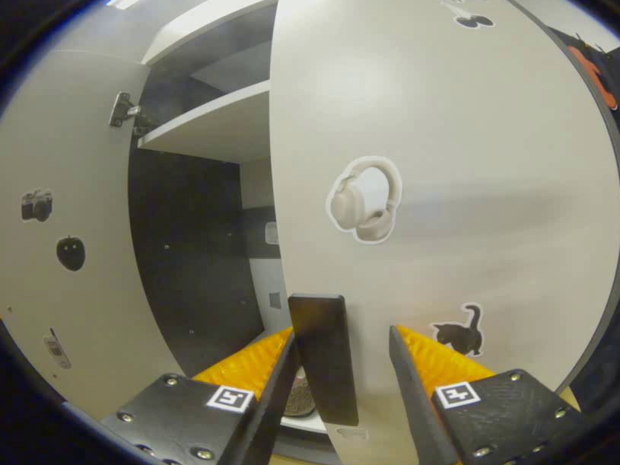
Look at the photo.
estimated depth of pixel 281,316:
56.2 centimetres.
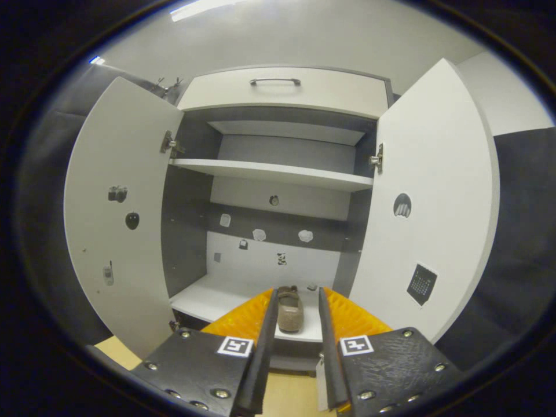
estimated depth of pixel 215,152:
63.3 centimetres.
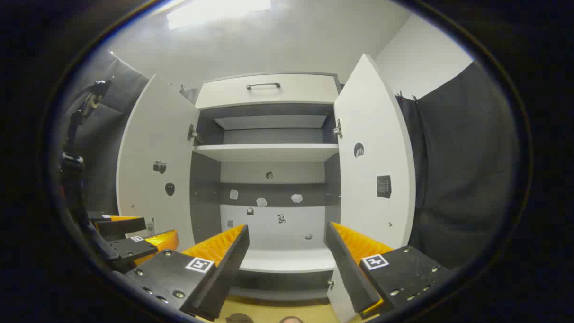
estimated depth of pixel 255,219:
65.3 centimetres.
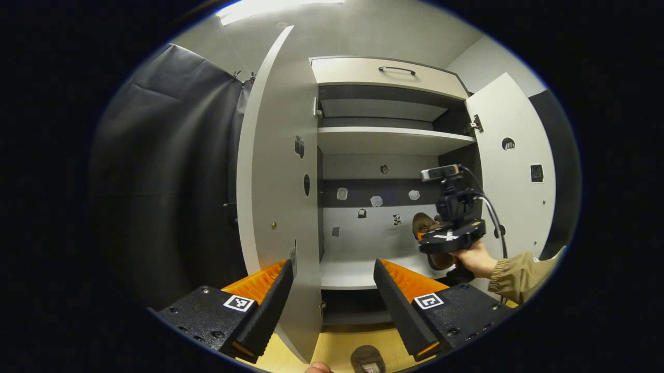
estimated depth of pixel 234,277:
61.4 centimetres.
